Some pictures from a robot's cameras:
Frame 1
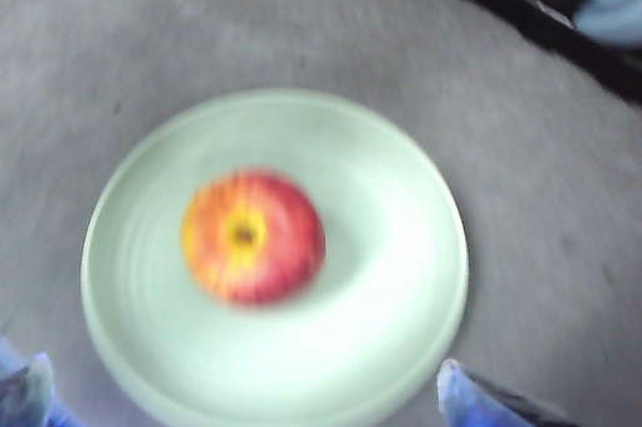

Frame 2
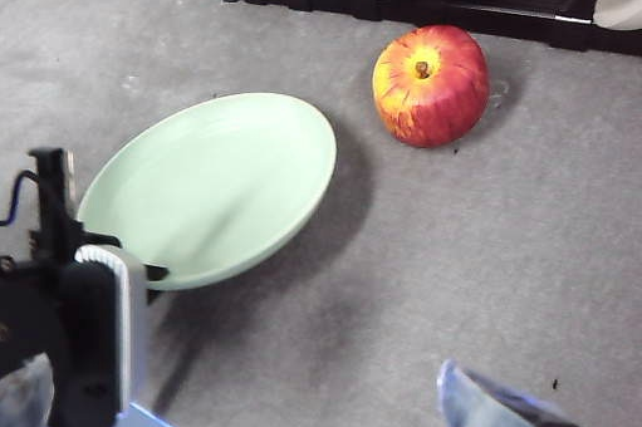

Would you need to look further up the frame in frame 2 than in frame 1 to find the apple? Yes.
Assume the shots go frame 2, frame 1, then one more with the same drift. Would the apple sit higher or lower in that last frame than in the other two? Lower.
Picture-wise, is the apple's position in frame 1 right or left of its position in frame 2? Left.
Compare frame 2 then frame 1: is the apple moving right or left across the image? Left.
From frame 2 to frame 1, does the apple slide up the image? No.
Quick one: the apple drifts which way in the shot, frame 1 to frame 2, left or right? Right.
